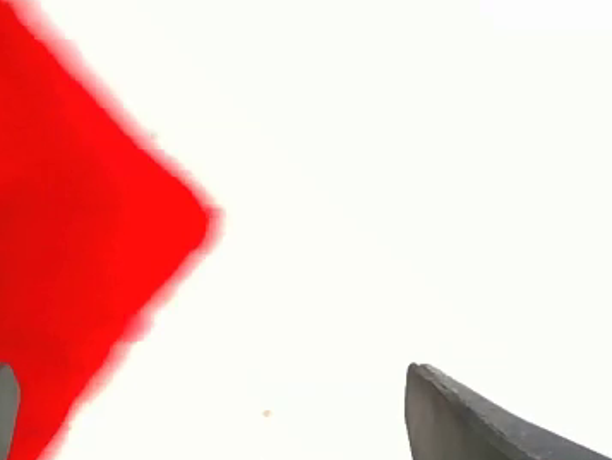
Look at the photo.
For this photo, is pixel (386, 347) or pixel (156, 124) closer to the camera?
Pixel (156, 124)
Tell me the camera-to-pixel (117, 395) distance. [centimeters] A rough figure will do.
37 cm
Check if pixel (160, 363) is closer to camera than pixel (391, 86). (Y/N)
Y
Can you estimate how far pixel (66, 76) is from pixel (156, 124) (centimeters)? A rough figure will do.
13 cm
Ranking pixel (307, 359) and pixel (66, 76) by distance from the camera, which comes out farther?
Pixel (307, 359)
